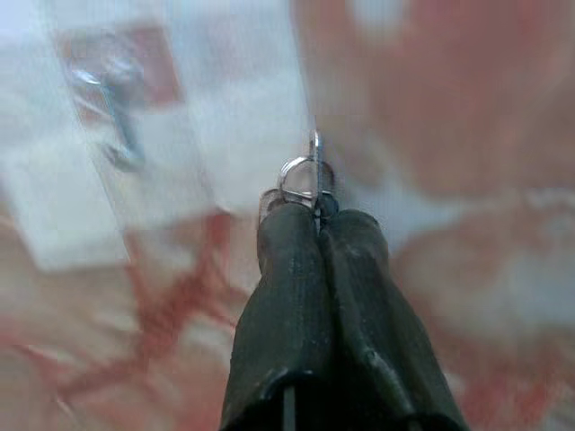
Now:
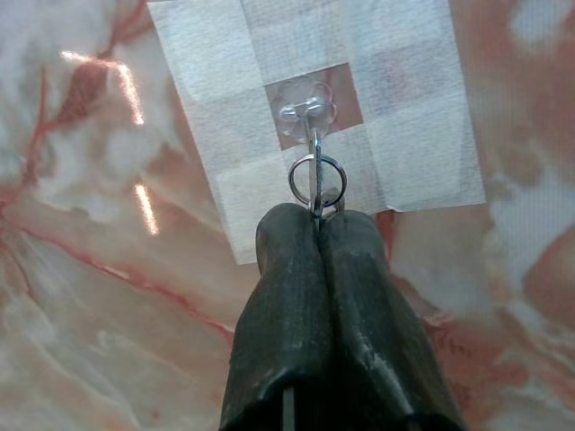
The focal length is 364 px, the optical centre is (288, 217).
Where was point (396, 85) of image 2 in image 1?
[223, 58]
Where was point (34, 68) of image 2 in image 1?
out of view
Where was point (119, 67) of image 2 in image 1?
out of view
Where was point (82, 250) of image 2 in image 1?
out of view
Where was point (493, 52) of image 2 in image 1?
[333, 32]
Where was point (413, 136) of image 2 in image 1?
[246, 123]
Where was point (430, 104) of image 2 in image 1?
[264, 86]
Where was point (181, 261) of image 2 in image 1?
out of view
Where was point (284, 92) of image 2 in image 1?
[81, 51]
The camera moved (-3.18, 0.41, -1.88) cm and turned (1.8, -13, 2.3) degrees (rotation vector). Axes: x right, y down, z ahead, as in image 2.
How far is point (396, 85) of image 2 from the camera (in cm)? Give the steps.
Same point in image 1: (223, 58)
Lens distortion: small
With the camera's turn undone = (223, 58) rotated by (-1.8, 13, -2.3) degrees = (301, 75)
Parallax in x = 301 - 396 = -95 px
Pixels from centre = 301 - 288 = 13 px
Depth = (focal length × move right - pixels from centre × move ahead) / parallax = (364 × (-3.18) - 13 × (-1.88)) / (-95) = (-1157.52 - (-24.44)) / (-95) = -1133.08 / (-95) = 11.9 cm
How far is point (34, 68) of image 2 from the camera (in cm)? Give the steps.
Same point in image 1: out of view, so can't triangulate
Depth ≈ 14.6 cm
